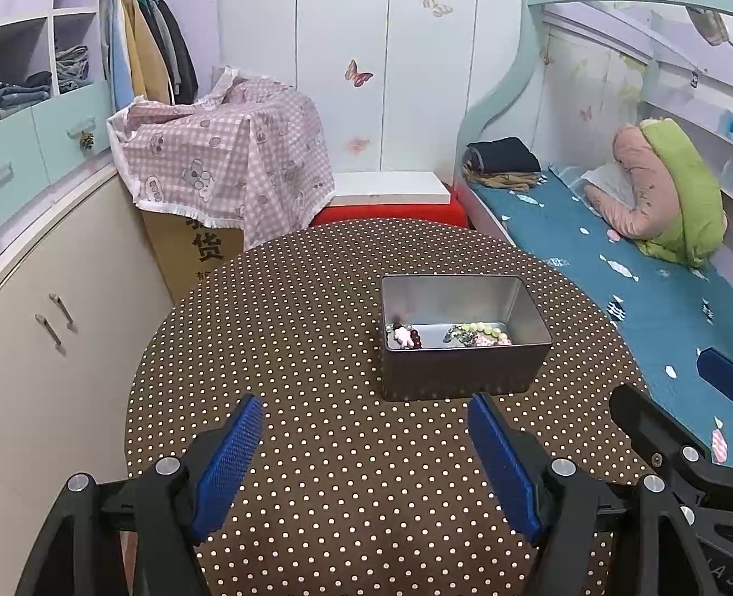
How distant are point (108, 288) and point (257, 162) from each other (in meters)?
0.553

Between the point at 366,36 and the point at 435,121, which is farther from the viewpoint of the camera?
the point at 435,121

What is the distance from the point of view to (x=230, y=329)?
14.27 inches

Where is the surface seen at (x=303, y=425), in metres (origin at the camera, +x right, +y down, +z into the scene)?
(-0.054, 0.109, 0.274)

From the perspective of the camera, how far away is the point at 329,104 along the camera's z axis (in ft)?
4.616

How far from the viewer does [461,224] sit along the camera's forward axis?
146.0cm

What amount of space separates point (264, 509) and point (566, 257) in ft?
3.679

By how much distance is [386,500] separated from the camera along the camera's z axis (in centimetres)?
22.4

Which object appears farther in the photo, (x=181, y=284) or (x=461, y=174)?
(x=461, y=174)

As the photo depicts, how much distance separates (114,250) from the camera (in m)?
0.793

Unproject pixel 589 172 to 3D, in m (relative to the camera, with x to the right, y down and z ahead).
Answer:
(1.066, -0.613, 1.305)

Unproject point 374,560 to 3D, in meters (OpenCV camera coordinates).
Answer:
(0.005, 0.182, 0.187)

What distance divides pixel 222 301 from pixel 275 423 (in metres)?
0.190

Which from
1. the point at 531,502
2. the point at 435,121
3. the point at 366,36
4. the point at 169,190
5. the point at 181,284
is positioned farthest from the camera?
the point at 435,121

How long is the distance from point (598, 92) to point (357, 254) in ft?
6.114

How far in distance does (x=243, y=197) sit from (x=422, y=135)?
1038 mm

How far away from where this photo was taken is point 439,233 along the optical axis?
518mm

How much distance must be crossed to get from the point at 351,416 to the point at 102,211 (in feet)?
3.025

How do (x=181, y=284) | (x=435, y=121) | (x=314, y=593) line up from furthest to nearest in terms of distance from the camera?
1. (x=435, y=121)
2. (x=181, y=284)
3. (x=314, y=593)

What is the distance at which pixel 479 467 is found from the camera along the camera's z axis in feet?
0.789

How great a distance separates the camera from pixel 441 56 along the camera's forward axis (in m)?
1.265

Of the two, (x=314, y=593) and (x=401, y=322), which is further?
(x=401, y=322)

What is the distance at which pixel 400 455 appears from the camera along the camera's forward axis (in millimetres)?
253
